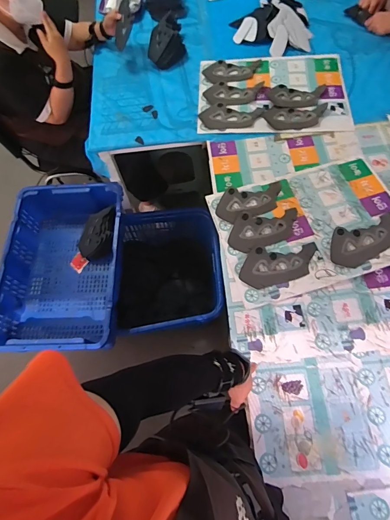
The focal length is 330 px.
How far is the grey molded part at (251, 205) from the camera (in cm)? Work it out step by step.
Edge pixels: (216, 208), (276, 200)
Real size ≈ 19.2 cm
Size in pixels = √((276 − 216)² + (208 − 200)²) = 61 px
Distance from the camera = focal length × real size / size in pixels = 330 × 19.2 / 61 = 103.9 cm
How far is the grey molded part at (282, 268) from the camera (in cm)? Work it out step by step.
Edge pixels: (240, 270), (309, 263)
Real size ≈ 19.6 cm
Size in pixels = √((309 − 240)² + (270 − 263)²) = 69 px
Distance from the camera = focal length × real size / size in pixels = 330 × 19.6 / 69 = 93.7 cm
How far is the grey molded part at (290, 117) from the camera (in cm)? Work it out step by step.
Edge pixels: (261, 115), (325, 111)
Real size ≈ 22.4 cm
Size in pixels = √((325 − 261)² + (115 − 111)²) = 64 px
Distance from the camera = focal length × real size / size in pixels = 330 × 22.4 / 64 = 115.5 cm
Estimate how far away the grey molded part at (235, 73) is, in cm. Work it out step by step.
Edge pixels: (202, 71), (260, 65)
Real size ≈ 22.7 cm
Size in pixels = √((260 − 202)² + (71 − 65)²) = 58 px
Distance from the camera = focal length × real size / size in pixels = 330 × 22.7 / 58 = 129.2 cm
